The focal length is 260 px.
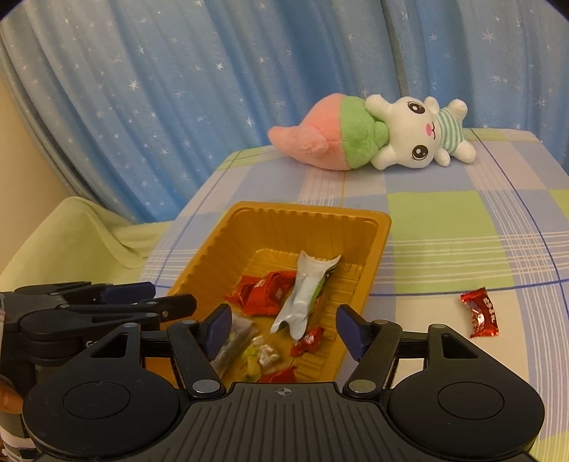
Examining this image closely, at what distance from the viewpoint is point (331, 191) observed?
1.413ft

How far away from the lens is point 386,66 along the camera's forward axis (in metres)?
0.436

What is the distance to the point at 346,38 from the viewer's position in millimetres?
405

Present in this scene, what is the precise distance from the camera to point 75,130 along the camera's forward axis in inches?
31.64

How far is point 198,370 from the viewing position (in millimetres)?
63

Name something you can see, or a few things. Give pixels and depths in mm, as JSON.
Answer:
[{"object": "plush toy", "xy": [370, 139], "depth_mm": 375}, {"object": "tray", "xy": [376, 242], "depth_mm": 242}]

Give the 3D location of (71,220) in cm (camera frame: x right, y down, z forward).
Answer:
(-95.1, -11.6, 91.0)

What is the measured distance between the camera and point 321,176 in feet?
1.544

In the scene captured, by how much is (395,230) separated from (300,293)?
15.6 cm

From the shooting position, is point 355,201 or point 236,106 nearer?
point 355,201

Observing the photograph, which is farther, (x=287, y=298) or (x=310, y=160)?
(x=310, y=160)

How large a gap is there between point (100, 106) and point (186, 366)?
1103mm

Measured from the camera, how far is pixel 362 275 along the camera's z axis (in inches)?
8.75

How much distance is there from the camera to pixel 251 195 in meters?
0.502

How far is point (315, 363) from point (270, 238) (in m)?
0.180

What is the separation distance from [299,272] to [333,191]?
0.188 meters

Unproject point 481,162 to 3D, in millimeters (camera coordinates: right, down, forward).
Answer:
(347, -146, 356)

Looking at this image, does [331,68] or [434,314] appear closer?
[434,314]
